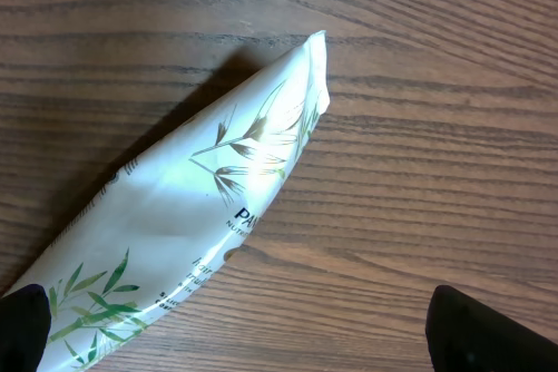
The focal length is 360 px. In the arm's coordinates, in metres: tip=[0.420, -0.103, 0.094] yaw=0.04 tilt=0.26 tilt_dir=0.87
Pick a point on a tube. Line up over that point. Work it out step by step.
Tube: pixel (167, 221)
Spot straight below the gripper: (207, 230)
Gap right in the image ≈ -0.016 m
Gap up in the image ≈ 0.003 m
Image right, in the arm's axes = (cos(yaw), sin(yaw)) = (cos(0.04), sin(0.04)) = (0.999, 0.040)
Image up, in the arm's axes = (-sin(yaw), cos(yaw)) = (-0.040, 0.999)
Move = gap right × image right + gap up × image up = -0.016 × (0.999, 0.040) + 0.003 × (-0.040, 0.999) = (-0.016, 0.002) m
New position = tip + move = (0.420, -0.103) + (-0.016, 0.002) = (0.404, -0.101) m
Distance to move = √((-0.016)² + 0.002²) = 0.016 m
Lined up to begin with (within 0.02 m)? 0.016 < 0.02, so yes
